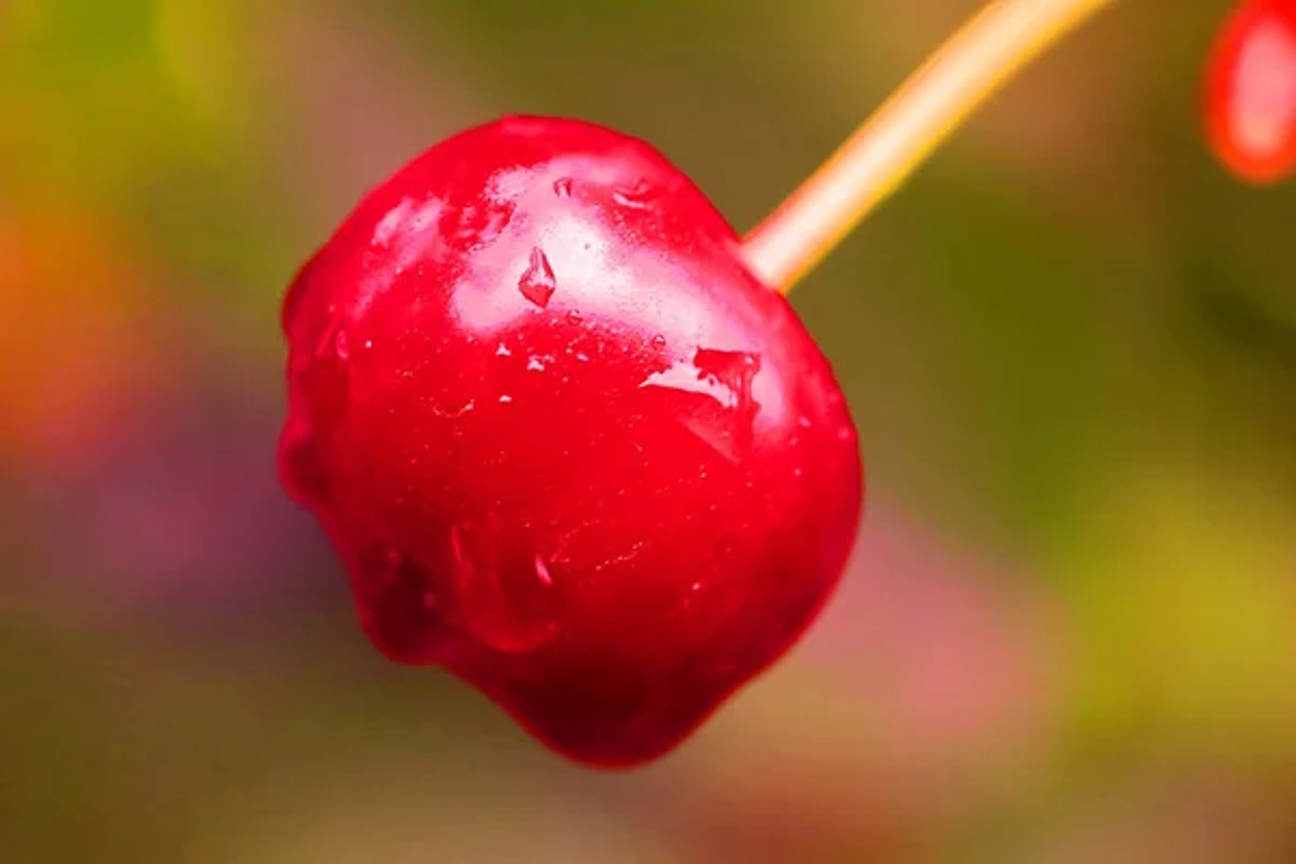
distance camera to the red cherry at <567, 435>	0.04 meters.
